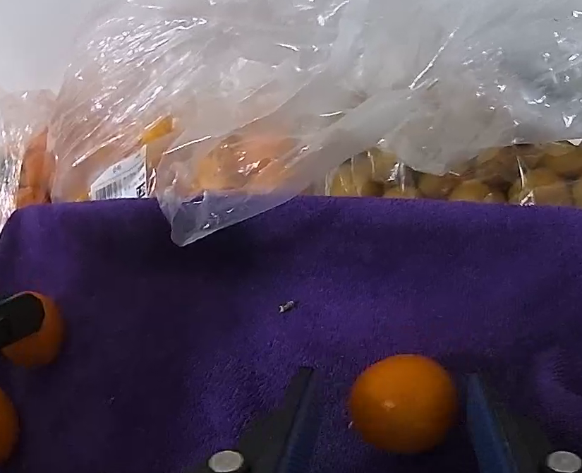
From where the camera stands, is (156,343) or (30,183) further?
(30,183)

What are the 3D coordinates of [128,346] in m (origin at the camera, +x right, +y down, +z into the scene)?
(-0.079, 0.049, 0.190)

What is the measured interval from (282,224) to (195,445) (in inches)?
3.63

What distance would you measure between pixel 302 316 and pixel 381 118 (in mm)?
83

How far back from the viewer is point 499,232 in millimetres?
135

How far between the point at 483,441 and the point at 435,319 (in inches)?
2.75

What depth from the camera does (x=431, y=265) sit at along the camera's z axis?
0.494 ft

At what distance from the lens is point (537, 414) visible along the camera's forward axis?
3.82 inches

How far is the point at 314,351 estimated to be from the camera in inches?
6.33

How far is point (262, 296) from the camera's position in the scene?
0.184 metres

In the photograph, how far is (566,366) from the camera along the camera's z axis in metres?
0.102

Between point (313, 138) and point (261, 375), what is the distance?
0.311ft

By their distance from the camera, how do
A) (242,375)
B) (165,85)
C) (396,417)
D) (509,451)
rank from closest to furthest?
(509,451), (396,417), (242,375), (165,85)

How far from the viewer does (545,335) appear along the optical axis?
0.118m

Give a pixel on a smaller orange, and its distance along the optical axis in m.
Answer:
(402, 403), 0.107 m

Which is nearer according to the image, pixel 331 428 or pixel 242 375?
pixel 331 428

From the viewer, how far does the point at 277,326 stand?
0.173 metres

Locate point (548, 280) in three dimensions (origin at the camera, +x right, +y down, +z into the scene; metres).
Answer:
(0.085, 0.014, 0.125)
